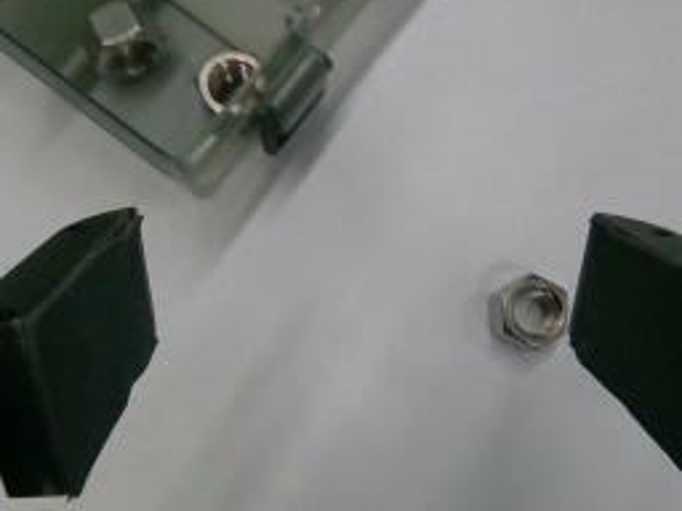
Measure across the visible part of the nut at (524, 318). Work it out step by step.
Physical span ≈ 2.1 cm
Edge pixels: (511, 345), (543, 281)
Span in the image = √((543 - 511)² + (345 - 281)²) = 72 px
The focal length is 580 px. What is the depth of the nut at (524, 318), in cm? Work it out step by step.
Depth = focal length · physical span / span in the image = 580 · 2.1 / 72 = 16.9 cm
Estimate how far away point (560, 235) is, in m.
0.19
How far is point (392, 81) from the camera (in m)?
0.19
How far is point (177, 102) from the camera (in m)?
0.18
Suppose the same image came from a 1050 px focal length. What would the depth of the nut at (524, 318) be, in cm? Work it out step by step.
Depth = focal length · physical span / span in the image = 1050 · 2.1 / 72 = 30.6 cm
